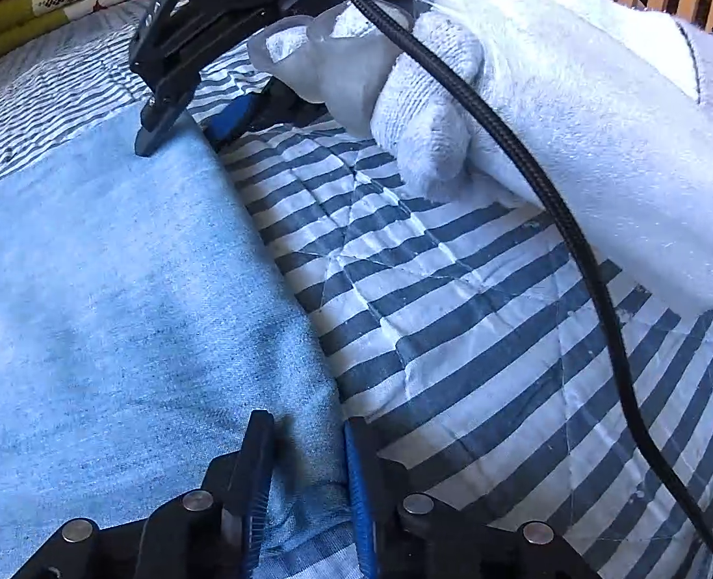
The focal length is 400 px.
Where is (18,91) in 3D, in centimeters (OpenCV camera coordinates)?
(-50.7, -33.1, 39.7)

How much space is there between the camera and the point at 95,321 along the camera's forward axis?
0.506 ft

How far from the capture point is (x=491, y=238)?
200 millimetres

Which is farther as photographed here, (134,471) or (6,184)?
(6,184)

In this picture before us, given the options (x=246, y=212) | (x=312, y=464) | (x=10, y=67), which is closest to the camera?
(x=312, y=464)

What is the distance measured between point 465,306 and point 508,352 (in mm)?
28

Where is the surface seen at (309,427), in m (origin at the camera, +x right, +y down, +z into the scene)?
(-0.015, 0.046, 0.126)

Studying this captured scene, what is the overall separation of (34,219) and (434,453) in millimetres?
261

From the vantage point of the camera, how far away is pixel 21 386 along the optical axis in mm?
132

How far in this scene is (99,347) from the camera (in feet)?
0.484

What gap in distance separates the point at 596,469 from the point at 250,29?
0.772 ft

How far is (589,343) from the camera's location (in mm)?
165

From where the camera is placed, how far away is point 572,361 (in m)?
0.158

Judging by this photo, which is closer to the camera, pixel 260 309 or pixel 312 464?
pixel 312 464

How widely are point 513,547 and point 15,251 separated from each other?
277 mm

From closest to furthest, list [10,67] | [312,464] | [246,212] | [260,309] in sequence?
[312,464] → [260,309] → [246,212] → [10,67]

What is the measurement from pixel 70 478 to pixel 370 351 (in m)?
0.133

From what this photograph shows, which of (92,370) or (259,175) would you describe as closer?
(92,370)

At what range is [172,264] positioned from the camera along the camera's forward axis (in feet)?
0.560

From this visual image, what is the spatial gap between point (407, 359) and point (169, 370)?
95 mm

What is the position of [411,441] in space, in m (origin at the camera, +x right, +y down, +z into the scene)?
(0.021, 0.054, 0.136)

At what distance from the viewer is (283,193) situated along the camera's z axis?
0.707 ft

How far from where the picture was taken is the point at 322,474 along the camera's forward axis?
11.6 centimetres
